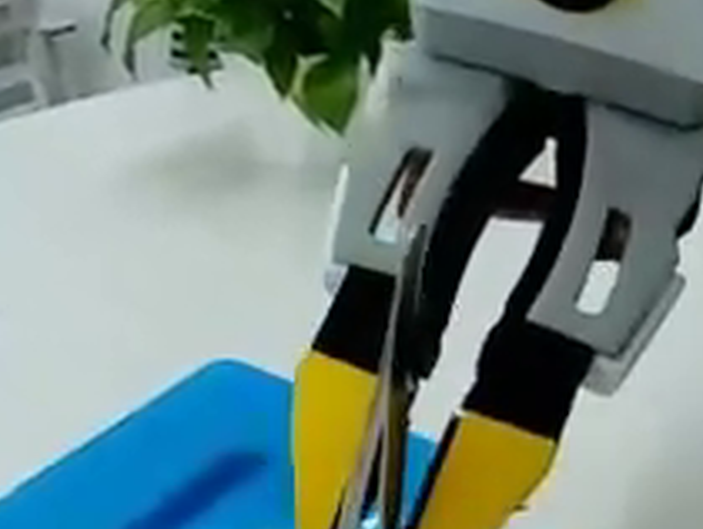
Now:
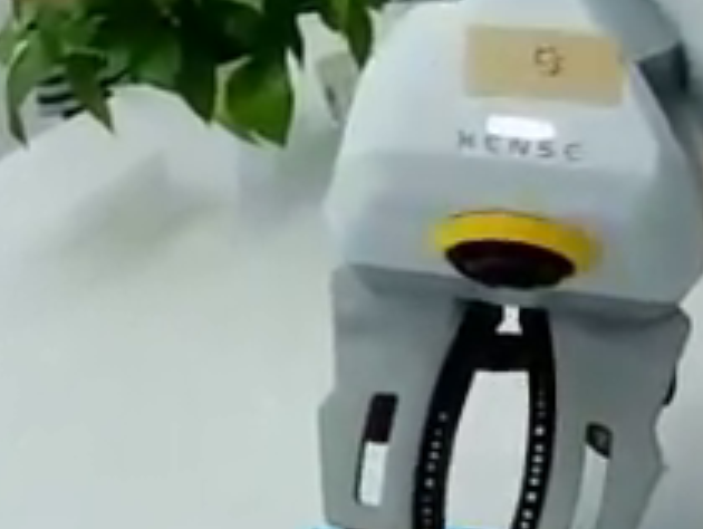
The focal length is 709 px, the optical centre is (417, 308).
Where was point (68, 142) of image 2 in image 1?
[174, 91]
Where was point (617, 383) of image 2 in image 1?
moved
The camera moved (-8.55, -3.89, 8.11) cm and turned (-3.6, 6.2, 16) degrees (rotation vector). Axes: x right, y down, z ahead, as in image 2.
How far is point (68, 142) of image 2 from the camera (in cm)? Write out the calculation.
In image 1: (174, 91)
Lens distortion: too large to triangulate
Depth ≈ 98.1 cm
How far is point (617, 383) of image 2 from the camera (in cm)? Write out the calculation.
In image 1: it moved, so can't triangulate
Depth ≈ 15.8 cm
